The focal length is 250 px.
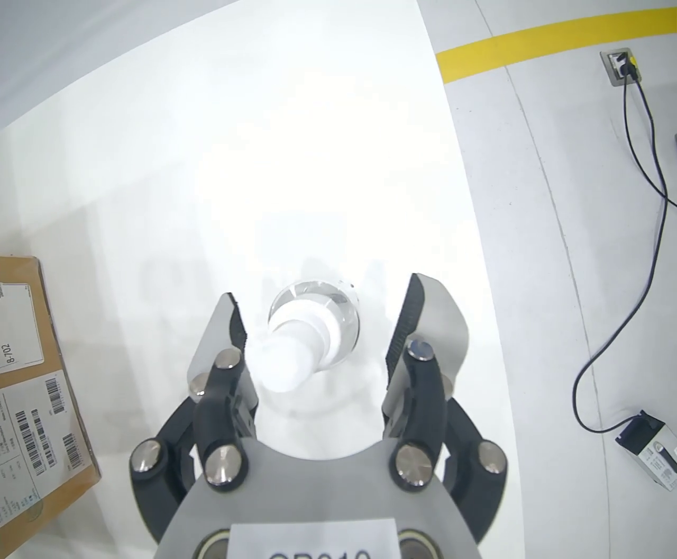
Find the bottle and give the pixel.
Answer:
(309, 331)

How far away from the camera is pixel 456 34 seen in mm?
745

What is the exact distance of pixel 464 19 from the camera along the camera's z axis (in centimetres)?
73.8

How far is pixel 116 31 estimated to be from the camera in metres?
0.81
